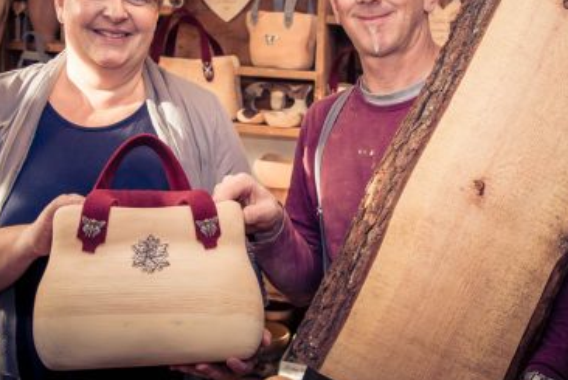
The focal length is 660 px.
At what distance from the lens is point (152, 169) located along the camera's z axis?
1.36 m

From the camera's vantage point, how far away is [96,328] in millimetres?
1117

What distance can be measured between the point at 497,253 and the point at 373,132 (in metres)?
0.38

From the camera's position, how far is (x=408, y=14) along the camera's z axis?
137 centimetres

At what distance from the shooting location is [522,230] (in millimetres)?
1186

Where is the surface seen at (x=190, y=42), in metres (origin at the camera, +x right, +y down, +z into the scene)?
(-0.57, -0.89, 3.89)

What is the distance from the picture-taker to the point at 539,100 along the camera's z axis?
1174mm

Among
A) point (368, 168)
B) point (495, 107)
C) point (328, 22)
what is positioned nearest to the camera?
point (495, 107)

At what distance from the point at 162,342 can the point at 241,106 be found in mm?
2427

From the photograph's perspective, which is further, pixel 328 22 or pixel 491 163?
pixel 328 22

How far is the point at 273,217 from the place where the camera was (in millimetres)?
1310

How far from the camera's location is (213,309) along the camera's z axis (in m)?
1.15

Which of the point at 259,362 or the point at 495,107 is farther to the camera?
the point at 259,362

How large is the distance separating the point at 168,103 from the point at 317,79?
6.74 ft

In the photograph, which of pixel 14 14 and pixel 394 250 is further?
pixel 14 14

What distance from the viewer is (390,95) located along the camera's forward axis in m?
1.41

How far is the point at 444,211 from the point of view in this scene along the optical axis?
1.18 meters

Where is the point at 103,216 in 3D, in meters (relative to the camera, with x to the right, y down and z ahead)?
(-0.31, 0.04, 1.12)

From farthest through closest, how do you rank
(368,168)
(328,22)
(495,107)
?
(328,22) > (368,168) > (495,107)

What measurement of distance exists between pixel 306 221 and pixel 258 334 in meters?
0.42

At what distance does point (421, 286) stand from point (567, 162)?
347 mm

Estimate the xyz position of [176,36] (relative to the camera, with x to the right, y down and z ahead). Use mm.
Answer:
(-618, -879, 3698)

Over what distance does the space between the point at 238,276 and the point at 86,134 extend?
1.49 ft
